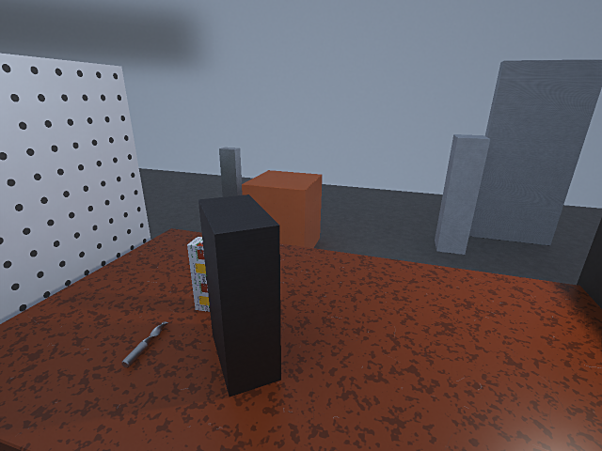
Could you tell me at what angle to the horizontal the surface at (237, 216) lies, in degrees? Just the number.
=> 0
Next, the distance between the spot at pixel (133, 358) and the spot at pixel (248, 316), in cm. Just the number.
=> 21.2
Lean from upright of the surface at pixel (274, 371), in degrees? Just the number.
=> 0
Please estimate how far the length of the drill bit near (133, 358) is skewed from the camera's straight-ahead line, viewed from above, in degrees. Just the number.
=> 13
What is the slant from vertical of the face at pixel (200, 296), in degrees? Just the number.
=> 0
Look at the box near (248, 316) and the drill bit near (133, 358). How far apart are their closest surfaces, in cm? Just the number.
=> 8.0
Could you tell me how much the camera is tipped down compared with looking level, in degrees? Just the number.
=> 22
